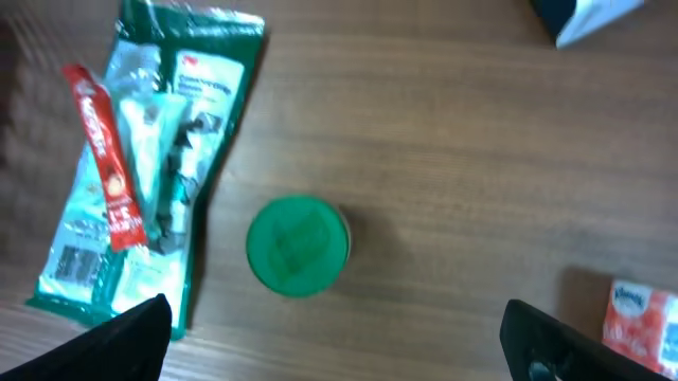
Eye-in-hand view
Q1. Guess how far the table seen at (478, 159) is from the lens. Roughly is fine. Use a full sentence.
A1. The camera is separated from the table seen at (478, 159) by 12 in.

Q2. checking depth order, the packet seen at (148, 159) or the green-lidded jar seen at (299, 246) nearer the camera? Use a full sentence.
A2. In this photo, of the packet seen at (148, 159) and the green-lidded jar seen at (299, 246), the one closer to the camera is the green-lidded jar.

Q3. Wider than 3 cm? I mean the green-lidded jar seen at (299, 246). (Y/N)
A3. Y

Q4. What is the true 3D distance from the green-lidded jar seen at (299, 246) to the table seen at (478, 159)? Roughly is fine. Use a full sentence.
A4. The Euclidean distance from the green-lidded jar seen at (299, 246) to the table seen at (478, 159) measures 7 in.

